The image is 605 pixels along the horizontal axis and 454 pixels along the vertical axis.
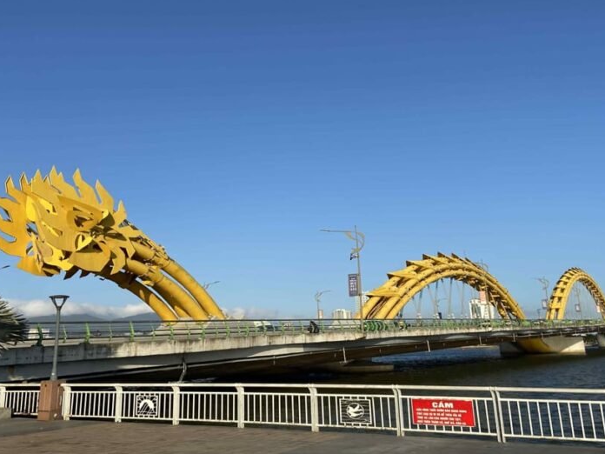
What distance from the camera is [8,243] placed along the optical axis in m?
34.7

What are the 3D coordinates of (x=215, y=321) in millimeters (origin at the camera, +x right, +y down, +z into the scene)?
(-5550, 6031, 32675)

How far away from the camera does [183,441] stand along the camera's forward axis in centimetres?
1259

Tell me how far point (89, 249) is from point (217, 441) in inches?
1088

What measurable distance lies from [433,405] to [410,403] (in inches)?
22.7

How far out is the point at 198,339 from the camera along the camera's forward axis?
3191cm

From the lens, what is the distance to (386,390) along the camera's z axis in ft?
138

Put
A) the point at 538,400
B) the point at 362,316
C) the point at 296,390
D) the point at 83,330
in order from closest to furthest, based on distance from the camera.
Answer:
the point at 538,400, the point at 83,330, the point at 296,390, the point at 362,316

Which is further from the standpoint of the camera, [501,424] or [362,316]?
[362,316]

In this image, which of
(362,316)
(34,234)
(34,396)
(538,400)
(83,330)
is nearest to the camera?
(538,400)

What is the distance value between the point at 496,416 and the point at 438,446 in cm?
137

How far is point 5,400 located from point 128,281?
2163 cm

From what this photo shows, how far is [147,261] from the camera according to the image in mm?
41623

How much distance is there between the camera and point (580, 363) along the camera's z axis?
72.7 meters

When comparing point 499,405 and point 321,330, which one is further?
point 321,330

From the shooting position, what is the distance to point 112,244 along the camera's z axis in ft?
123

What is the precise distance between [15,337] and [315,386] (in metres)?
14.3

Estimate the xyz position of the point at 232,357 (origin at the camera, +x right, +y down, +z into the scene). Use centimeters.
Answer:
(-471, 880, 3460)

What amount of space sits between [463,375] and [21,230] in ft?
151

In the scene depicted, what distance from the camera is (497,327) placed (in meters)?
67.8

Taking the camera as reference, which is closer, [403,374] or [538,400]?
[538,400]

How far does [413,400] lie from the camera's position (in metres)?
11.5

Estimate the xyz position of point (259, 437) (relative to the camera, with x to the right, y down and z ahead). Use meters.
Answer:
(-1.07, 5.24, 12.73)
